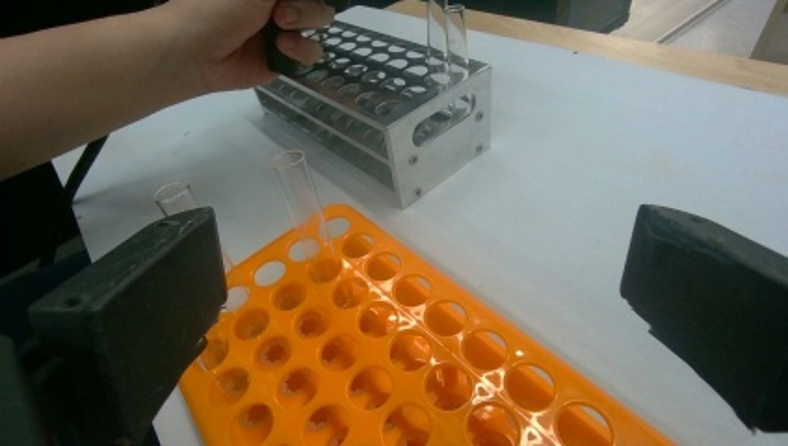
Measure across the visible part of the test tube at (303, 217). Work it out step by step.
True span ≈ 1.5 cm
Endpoints: (291, 221), (322, 211)
Apparent span = √((322 − 291)² + (221 − 211)²) = 33 px
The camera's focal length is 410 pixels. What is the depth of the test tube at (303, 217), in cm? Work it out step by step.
Distance = focal length × true span / apparent span = 410 × 1.5 / 33 = 18.6 cm
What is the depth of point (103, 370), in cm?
5.7
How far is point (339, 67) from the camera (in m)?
0.332
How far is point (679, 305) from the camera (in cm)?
7.3
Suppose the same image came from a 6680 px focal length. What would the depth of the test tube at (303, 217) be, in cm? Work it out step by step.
Distance = focal length × true span / apparent span = 6680 × 1.5 / 33 = 303.6 cm
